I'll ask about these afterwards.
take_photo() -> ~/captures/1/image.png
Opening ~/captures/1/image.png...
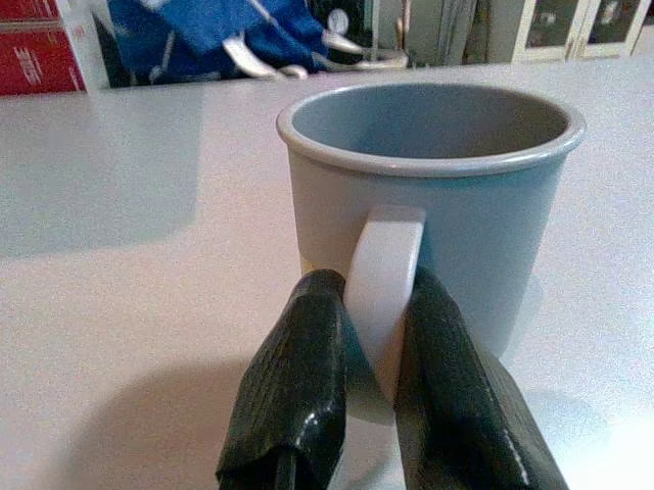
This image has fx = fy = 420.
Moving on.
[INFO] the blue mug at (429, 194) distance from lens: 9.0 cm
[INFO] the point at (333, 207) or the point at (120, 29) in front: The point at (333, 207)
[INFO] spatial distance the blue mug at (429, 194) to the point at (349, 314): 3.2 cm
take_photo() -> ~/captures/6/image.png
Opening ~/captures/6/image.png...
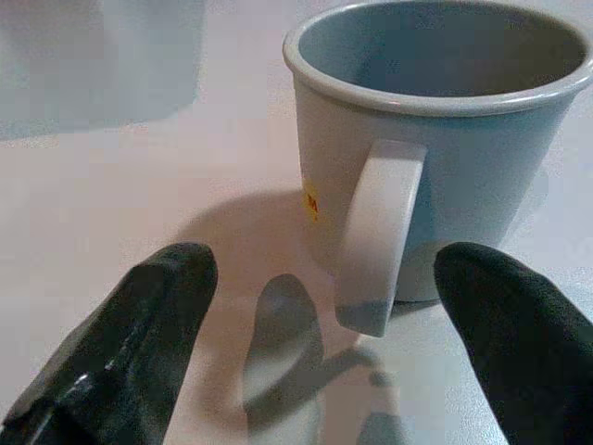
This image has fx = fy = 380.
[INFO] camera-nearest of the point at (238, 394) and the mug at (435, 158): The mug at (435, 158)
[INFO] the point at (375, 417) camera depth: 11.5 cm
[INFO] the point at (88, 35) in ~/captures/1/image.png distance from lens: 63.2 cm
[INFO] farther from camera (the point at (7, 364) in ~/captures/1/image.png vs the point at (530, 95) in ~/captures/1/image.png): The point at (7, 364) in ~/captures/1/image.png
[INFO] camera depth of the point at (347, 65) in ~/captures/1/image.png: 78.6 cm
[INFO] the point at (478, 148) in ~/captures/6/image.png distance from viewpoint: 9.3 cm
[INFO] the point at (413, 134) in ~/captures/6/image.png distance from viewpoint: 9.1 cm
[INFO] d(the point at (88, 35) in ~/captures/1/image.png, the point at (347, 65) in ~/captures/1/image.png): 43.1 cm
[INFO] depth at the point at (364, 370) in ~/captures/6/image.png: 12.5 cm
